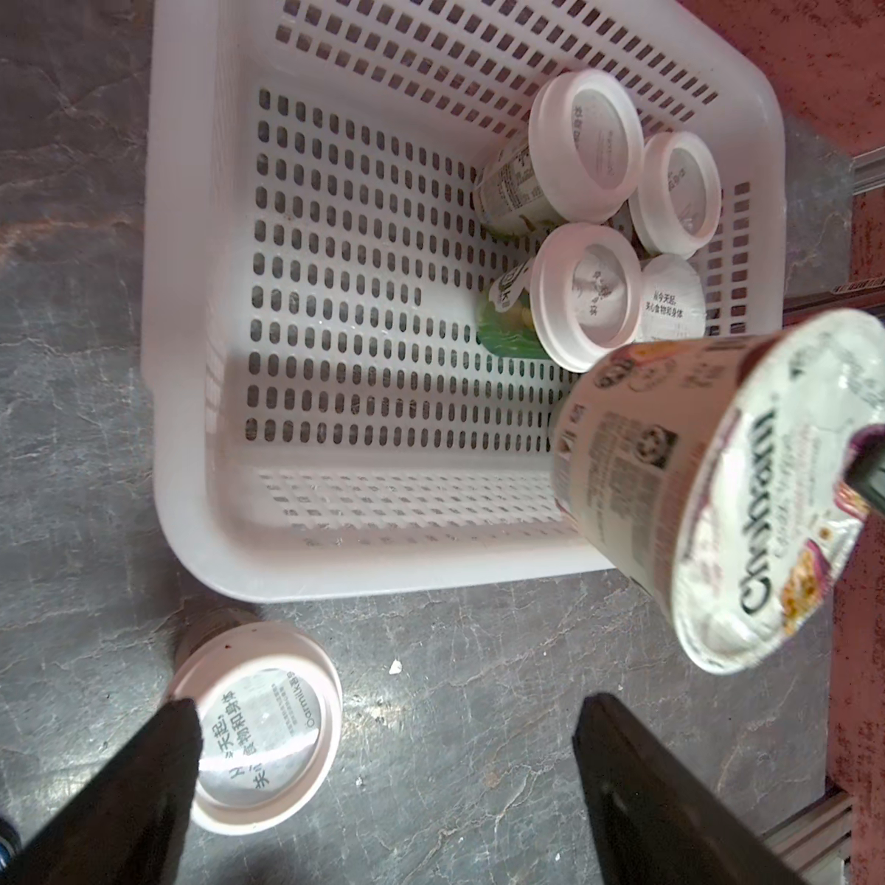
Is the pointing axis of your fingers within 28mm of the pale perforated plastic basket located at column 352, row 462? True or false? False.
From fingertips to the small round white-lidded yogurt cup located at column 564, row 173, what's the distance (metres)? 0.251m.
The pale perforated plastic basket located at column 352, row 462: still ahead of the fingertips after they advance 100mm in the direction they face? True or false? True.
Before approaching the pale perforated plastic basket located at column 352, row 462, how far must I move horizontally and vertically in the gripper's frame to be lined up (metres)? Left 0.021m and down 0.049m.
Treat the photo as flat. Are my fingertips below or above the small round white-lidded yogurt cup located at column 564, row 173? Below.
